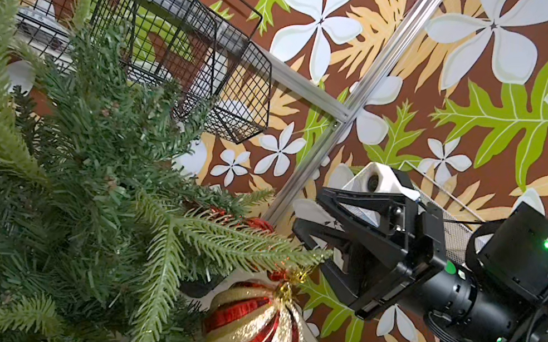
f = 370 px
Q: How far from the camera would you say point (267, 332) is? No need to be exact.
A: approx. 10 in
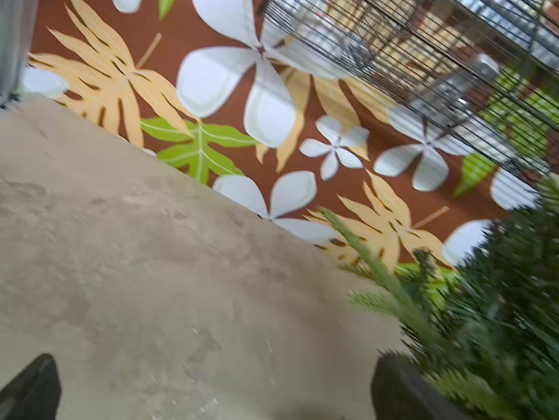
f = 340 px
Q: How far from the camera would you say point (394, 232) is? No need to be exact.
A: approx. 25 in
